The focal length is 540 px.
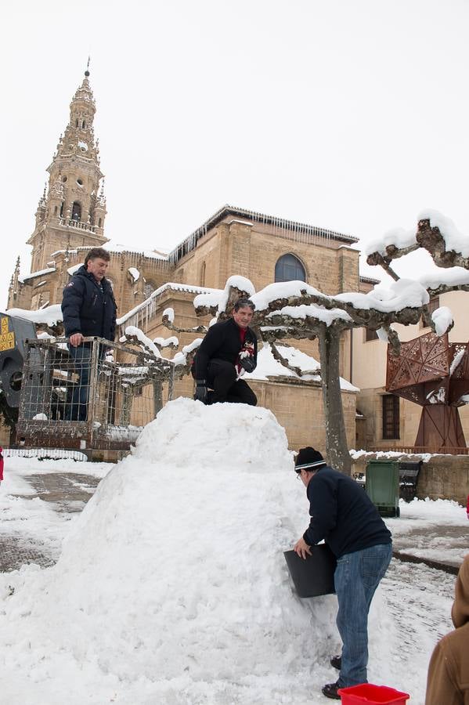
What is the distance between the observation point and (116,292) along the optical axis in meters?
33.7

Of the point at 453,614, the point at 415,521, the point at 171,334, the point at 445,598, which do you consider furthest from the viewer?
the point at 171,334

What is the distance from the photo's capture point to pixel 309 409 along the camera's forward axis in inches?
1018

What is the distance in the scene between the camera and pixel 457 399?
640 inches

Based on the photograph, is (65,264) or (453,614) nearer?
(453,614)

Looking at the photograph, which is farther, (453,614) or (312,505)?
(312,505)

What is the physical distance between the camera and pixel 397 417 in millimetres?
26734

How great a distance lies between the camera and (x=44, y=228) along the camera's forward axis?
53312mm

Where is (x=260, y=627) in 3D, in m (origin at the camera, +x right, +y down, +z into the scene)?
(0.15, 1.59, 3.16)

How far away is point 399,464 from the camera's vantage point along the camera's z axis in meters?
12.6

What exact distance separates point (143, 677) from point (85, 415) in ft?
7.02

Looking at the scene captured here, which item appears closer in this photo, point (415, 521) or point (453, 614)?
point (453, 614)

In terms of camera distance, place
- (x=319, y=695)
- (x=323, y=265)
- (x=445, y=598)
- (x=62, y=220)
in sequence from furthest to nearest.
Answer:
(x=62, y=220), (x=323, y=265), (x=445, y=598), (x=319, y=695)

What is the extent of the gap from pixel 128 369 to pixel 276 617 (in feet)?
8.86

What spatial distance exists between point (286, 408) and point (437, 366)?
9.97m

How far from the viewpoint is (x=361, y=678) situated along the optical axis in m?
2.97

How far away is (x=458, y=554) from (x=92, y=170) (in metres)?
58.0

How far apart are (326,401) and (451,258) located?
3.99 m

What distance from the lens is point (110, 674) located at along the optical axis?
9.91 feet

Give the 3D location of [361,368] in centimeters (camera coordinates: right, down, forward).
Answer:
(687, 87, 2947)

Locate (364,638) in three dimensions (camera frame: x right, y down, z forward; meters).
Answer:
(0.72, 1.58, 3.00)

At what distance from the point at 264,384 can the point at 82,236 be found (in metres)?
35.8

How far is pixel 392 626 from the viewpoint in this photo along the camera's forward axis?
3938 mm
